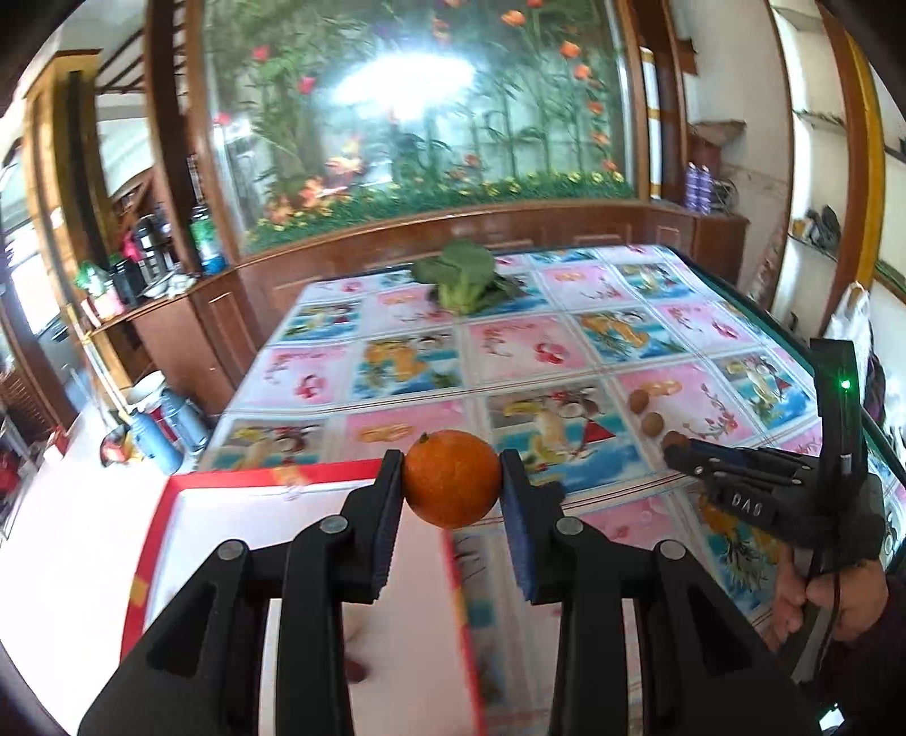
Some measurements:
The real-world width of the orange at pixel <451, 471> is close to three centimetres.
In camera coordinates, the orange at pixel <451, 471> has a depth of ten centimetres.
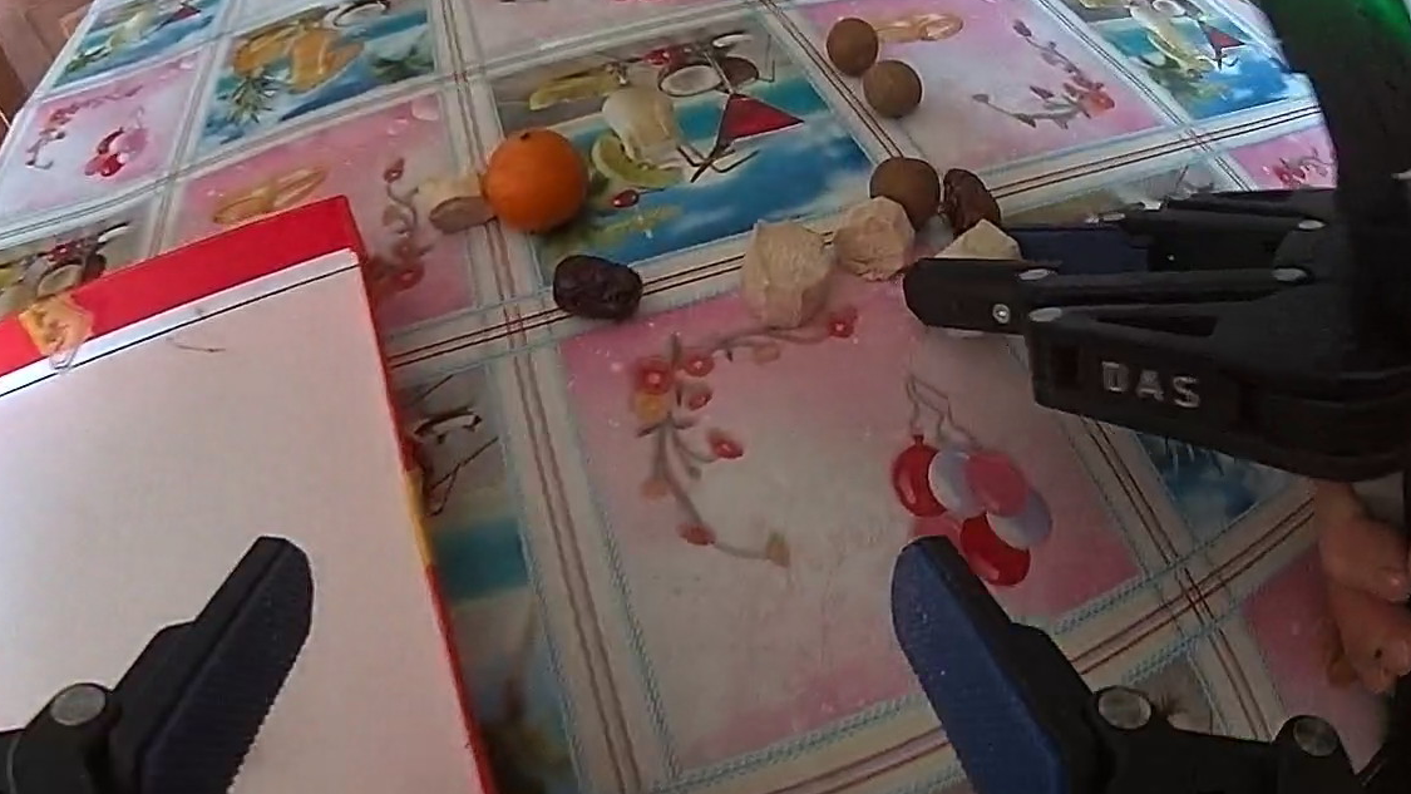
In camera coordinates, the orange at pixel <533, 181> has a depth of twenty-three centimetres.
